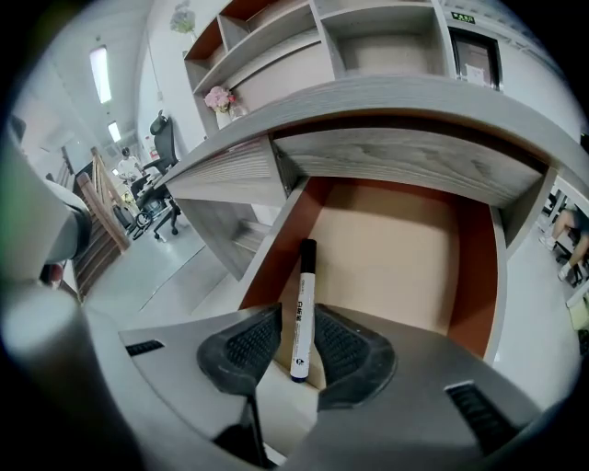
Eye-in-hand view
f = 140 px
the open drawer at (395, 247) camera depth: 0.122 metres.
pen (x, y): (303, 295)
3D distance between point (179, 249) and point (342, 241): 1.099 metres.
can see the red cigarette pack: False.
